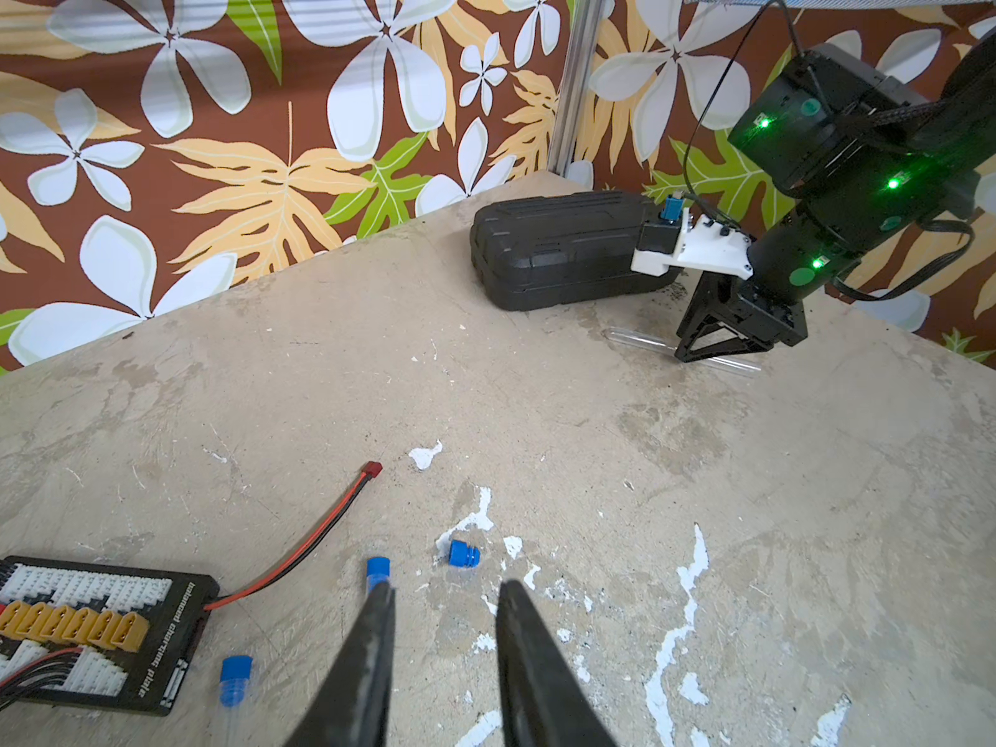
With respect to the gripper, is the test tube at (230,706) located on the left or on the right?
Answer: left
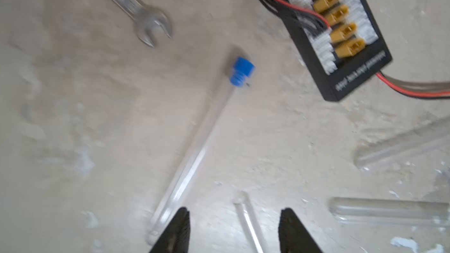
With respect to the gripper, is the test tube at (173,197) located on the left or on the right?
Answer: left
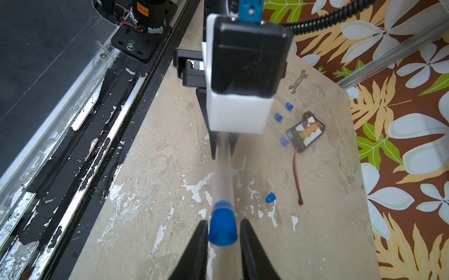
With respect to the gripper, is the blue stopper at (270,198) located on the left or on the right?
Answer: right
